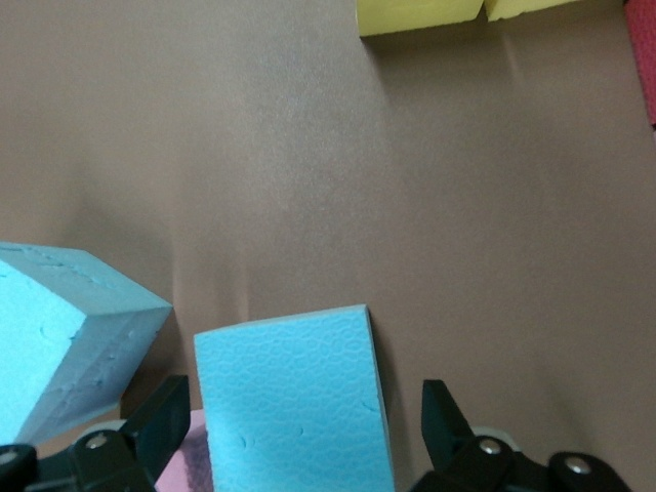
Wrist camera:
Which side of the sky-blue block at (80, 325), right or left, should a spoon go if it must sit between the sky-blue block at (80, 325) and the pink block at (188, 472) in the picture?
Right.
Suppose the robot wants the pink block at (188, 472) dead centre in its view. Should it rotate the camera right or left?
Left.
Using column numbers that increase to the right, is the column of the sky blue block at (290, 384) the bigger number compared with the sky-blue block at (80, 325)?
Yes.
